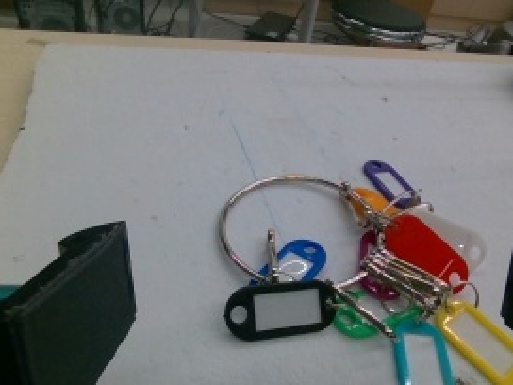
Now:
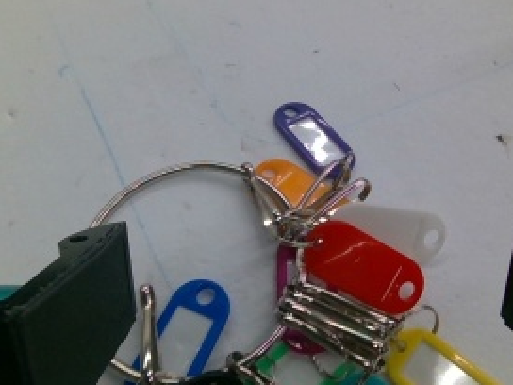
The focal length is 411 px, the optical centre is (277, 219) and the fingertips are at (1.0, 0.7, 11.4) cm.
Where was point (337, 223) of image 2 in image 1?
[410, 216]
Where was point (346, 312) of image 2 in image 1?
[413, 272]
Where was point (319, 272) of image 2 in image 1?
[394, 248]
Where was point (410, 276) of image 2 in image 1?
[459, 267]
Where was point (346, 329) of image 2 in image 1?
[413, 277]
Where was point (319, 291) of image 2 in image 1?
[393, 258]
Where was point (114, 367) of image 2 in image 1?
[246, 268]
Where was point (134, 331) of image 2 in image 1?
[262, 251]
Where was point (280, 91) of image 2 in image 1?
[368, 154]
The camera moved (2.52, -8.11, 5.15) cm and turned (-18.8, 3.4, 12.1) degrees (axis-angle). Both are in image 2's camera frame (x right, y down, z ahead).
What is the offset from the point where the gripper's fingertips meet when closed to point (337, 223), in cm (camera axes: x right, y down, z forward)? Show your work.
Same point in image 1: (410, 216)
Lens distortion: small
Without the rotation = (410, 216) rotated by (18.8, -3.4, -12.1) degrees = (373, 50)
Shift in y = 50 − 223 = -173 px
Pixels from centre = 50 − 219 = -169 px
Depth = (focal length × move down − pixels from centre × move ahead) / shift = (411 × (-8.11) − (-169) × 5.15) / (-173) = (-3333.21 − (-870.35)) / (-173) = -2462.86 / (-173) = 14.2 cm
Right of the camera = (x − centre x) × depth / focal length = (337 − 277) × 14.2 / 411 = 2.1 cm
Down from the camera = (y − centre y) × depth / focal length = (223 − 219) × 14.2 / 411 = 0.1 cm
Offset = (right, down, depth) − fingertips = (2.1, 0.1, 14.2) − (1.0, 0.7, 11.4) = (1.1, -0.6, 2.8) cm
If I closed now, would that point be between the fingertips? no
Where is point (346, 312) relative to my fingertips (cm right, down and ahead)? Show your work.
Same point in image 1: (413, 272)
Lens distortion: small
Without the rotation = (413, 272) rotated by (18.8, -3.4, -12.1) degrees = (383, 109)
Shift in y = 109 − 312 = -203 px
Pixels from centre = 109 − 219 = -110 px
Depth = (focal length × move down − pixels from centre × move ahead) / shift = (411 × (-8.11) − (-110) × 5.15) / (-203) = (-3333.21 − (-566.5)) / (-203) = -2766.71 / (-203) = 13.6 cm
Right of the camera = (x − centre x) × depth / focal length = (346 − 277) × 13.6 / 411 = 2.3 cm
Down from the camera = (y − centre y) × depth / focal length = (312 − 219) × 13.6 / 411 = 3.1 cm
Offset = (right, down, depth) − fingertips = (2.3, 3.1, 13.6) − (1.0, 0.7, 11.4) = (1.3, 2.4, 2.2) cm
If I closed now, would that point be between the fingertips? no
